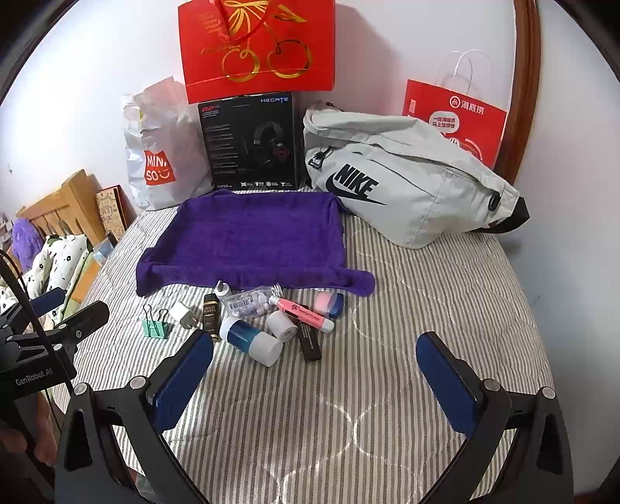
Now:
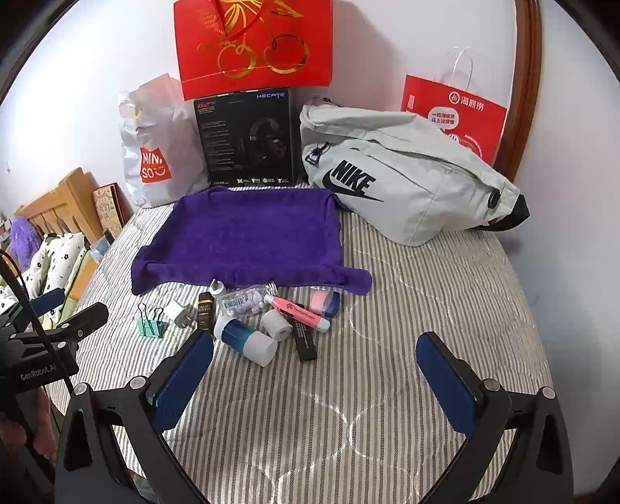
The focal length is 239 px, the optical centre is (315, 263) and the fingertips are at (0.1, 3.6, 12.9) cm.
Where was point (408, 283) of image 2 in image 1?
[410, 284]
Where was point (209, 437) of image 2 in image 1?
[214, 437]
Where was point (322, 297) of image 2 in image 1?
[326, 298]
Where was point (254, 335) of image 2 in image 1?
[259, 335]
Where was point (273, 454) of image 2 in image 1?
[278, 453]
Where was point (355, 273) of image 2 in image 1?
[358, 275]
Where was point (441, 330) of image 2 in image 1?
[443, 330]
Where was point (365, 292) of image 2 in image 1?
[368, 293]
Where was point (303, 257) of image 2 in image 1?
[306, 259]
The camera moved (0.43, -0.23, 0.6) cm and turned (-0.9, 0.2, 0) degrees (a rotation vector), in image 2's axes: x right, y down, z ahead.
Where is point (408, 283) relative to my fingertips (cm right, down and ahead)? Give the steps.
In image 1: (410, 284)
Lens distortion: small
With the camera's turn undone = (410, 284) rotated by (0.9, -0.2, 0) degrees = (409, 280)
Parallax in y = 280 - 283 = -3 px, too small to triangulate
Depth: about 34.9 cm
Right of the camera: about 14.4 cm
Down from the camera: about 3.0 cm
Offset = (right, down, depth) - fingertips = (14.4, 3.0, 34.9) - (0.1, 3.6, 12.9) = (14.3, -0.6, 22.0) cm
If I closed now, would that point be between the fingertips? no
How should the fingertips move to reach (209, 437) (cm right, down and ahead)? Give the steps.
In image 1: (214, 437)
Lens distortion: too large to triangulate
Depth: about 20.0 cm
Right of the camera: about -12.2 cm
Down from the camera: about 20.0 cm
Offset = (right, down, depth) - fingertips = (-12.2, 20.0, 20.0) - (0.1, 3.6, 12.9) = (-12.3, 16.4, 7.1) cm
If I closed now, would that point be between the fingertips? no
